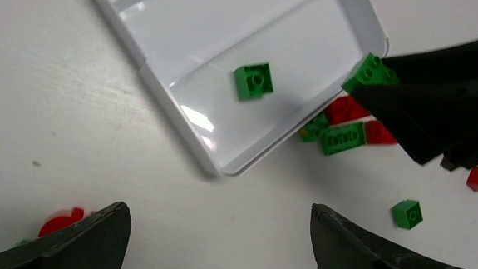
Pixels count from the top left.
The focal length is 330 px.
[request] What is the depth gap between the gripper fingertips and the green lego at (252,78), along the approach direction only? (Unit: cm) Leave out the unit.
[reply] 20.7
[request] To get my fingers lined up with the green lego at (252,78), which way and how far do I move sideways? (Unit: cm)
[reply] 2.6 right
[request] Moving forward 10 centimetres along where it's aimed, does the hand stay short of the tray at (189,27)?
[reply] Yep
[request] Left/right offset of the tray with respect to the end effector? (Unit: cm)
[reply] 3.8 left
